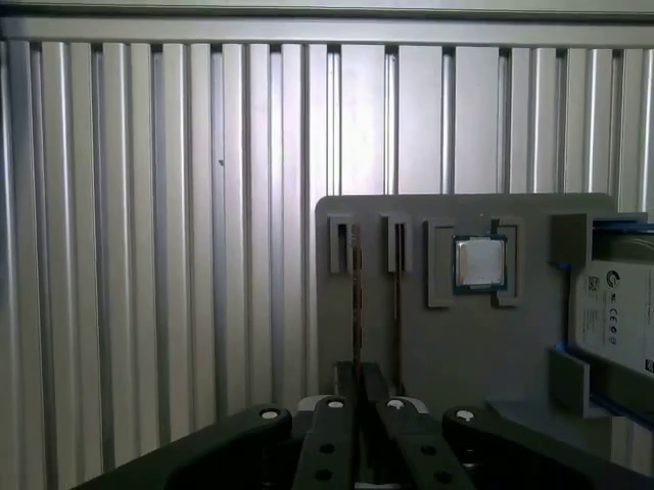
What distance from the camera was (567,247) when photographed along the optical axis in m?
0.255

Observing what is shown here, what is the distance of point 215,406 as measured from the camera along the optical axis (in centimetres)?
28.1

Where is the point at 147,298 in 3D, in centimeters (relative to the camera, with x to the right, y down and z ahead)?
(-12.4, 3.4, 27.6)

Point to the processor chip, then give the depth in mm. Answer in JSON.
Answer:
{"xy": [479, 262], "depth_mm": 261}

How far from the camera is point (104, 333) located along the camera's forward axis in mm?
277

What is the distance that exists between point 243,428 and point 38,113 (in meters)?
0.278

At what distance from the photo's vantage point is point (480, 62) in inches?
10.78

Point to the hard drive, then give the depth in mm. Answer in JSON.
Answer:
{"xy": [613, 306], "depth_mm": 231}

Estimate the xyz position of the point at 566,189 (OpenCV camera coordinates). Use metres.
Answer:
(0.167, -0.042, 0.279)

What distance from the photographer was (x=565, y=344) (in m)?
0.276

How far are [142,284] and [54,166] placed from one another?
0.098 meters

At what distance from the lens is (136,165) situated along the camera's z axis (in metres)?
0.271

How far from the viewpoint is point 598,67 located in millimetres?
276

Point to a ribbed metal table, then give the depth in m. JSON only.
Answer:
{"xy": [153, 255], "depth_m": 0.275}

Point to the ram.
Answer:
(354, 296)

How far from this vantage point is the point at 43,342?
277mm

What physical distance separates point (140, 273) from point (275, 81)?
0.160m

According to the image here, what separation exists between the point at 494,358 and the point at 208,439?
236 millimetres

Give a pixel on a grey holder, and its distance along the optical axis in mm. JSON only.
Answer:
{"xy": [438, 357], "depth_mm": 276}
